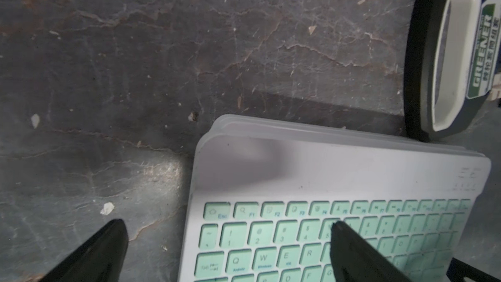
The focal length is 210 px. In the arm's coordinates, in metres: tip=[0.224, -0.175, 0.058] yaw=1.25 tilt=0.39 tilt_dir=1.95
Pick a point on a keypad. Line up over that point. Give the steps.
Keypad: pixel (264, 262)
Spot straight below the gripper: (216, 209)
Gap right in the picture ≈ 0.030 m
Gap up in the picture ≈ -0.042 m
Picture right, in the arm's axes = (cos(yaw), sin(yaw)) = (cos(1.25), sin(1.25)) = (0.315, 0.949)
Picture up, in the arm's axes = (-sin(yaw), cos(yaw)) = (-0.949, 0.315)
Move = gap right × picture right + gap up × picture up = 0.030 × (0.315, 0.949) + (-0.042) × (-0.949, 0.315) = (0.049, 0.015) m
New position = tip + move = (0.224, -0.175) + (0.049, 0.015) = (0.273, -0.160) m
Length of the move = √(0.049² + 0.015²) = 0.051 m
Already lined up (within 0.02 m)? 0.051 ≥ 0.02, so no
